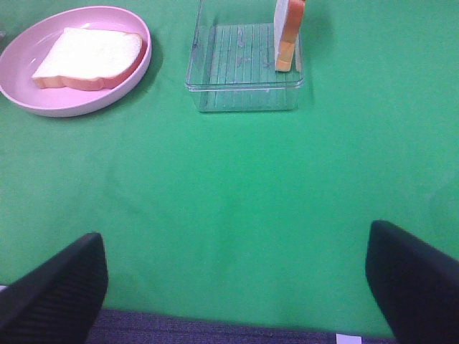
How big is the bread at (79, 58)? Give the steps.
True size ≈ 12.4 cm
Opposite edges: (45, 57), (139, 62)
Apparent size = √((139 − 45)² + (62 − 57)²) = 94 px
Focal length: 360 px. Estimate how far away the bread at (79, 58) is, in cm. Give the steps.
Distance from the camera = focal length × true size / apparent size = 360 × 12.4 / 94 = 47.5 cm
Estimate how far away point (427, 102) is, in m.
0.408
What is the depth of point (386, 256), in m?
0.107
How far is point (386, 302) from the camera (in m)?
0.108
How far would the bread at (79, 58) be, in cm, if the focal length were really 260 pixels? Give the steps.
Distance from the camera = focal length × true size / apparent size = 260 × 12.4 / 94 = 34.3 cm
